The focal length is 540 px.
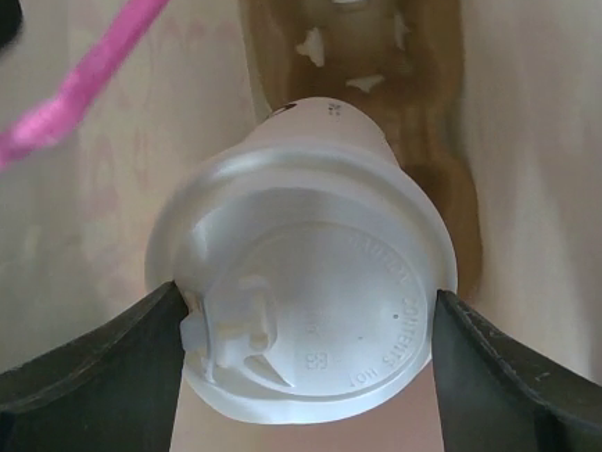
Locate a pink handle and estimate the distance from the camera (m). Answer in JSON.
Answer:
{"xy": [103, 51], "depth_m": 0.082}

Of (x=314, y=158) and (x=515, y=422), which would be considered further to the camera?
(x=314, y=158)

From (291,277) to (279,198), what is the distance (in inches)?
0.89

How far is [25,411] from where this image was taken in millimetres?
69

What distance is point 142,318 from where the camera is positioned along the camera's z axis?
11.7 cm

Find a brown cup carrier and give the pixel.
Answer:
[359, 24]

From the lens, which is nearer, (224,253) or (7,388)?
(7,388)

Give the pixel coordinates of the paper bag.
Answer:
[588, 107]

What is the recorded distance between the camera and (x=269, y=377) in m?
0.15

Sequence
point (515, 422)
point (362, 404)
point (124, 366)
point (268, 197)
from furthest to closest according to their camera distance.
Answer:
point (362, 404), point (268, 197), point (124, 366), point (515, 422)

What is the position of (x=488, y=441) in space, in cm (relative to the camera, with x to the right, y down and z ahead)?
(3.2, 3.6, 8.8)

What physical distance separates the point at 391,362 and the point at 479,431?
0.177ft

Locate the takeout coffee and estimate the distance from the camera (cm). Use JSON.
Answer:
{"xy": [311, 266], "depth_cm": 14.0}

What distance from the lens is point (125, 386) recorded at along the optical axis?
9.8cm

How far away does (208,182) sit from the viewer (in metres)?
0.13

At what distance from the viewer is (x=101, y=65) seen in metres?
0.08

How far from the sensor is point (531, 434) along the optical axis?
0.226 feet

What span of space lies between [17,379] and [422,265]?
3.63 inches

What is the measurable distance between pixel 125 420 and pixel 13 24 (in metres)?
0.07

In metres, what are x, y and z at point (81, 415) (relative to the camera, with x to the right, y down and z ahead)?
(-0.033, 0.028, 0.082)

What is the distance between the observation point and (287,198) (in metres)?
0.13
